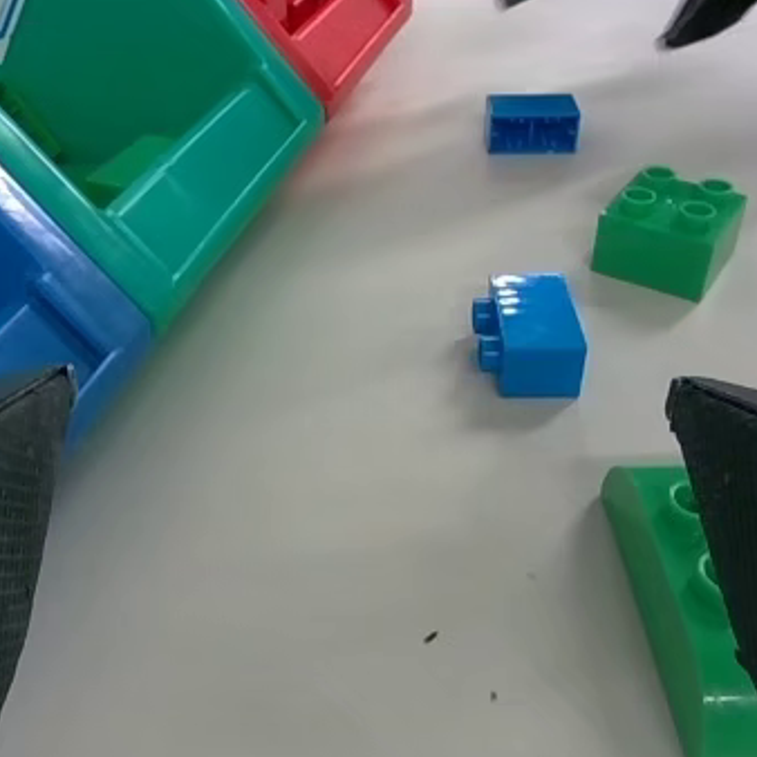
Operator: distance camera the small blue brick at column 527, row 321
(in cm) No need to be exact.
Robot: 21 cm
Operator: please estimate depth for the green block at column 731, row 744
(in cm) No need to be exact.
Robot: 13 cm
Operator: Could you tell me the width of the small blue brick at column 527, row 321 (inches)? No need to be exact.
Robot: 1 in
